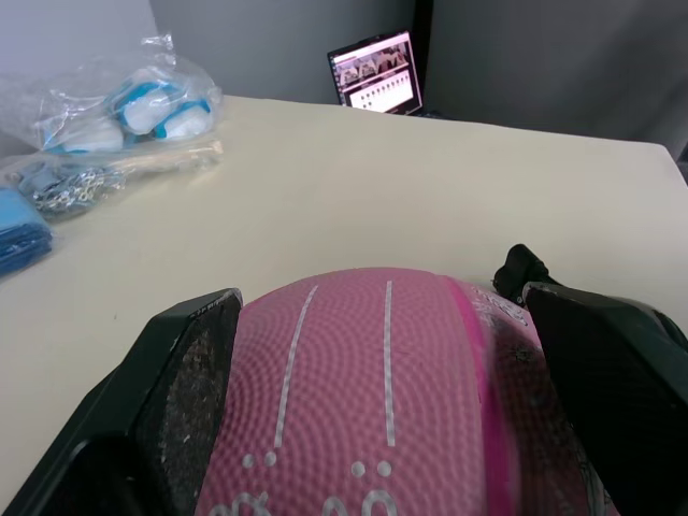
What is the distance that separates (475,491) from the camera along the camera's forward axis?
0.219 feet

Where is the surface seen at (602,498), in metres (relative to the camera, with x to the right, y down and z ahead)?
(0.043, 0.041, 0.070)

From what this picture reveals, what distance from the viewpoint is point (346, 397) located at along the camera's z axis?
0.08 meters

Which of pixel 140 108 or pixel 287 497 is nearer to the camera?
pixel 287 497

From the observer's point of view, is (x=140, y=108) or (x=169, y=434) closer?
(x=169, y=434)

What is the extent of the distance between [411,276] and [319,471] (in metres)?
0.06

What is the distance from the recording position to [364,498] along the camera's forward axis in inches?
2.58

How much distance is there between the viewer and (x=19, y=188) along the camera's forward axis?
1.409 feet

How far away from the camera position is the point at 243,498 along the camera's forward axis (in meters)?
0.07

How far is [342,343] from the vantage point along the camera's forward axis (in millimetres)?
87

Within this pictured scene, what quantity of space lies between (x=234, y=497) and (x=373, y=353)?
35 mm

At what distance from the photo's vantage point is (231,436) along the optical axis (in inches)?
3.10

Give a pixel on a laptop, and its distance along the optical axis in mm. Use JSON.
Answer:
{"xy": [375, 73], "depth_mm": 930}

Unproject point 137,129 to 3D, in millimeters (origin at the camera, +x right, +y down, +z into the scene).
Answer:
(-262, -157, 533)

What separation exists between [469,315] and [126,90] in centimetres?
57.9

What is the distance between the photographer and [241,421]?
0.08 meters

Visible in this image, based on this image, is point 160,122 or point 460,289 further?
point 160,122

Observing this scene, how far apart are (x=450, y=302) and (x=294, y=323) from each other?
37 mm
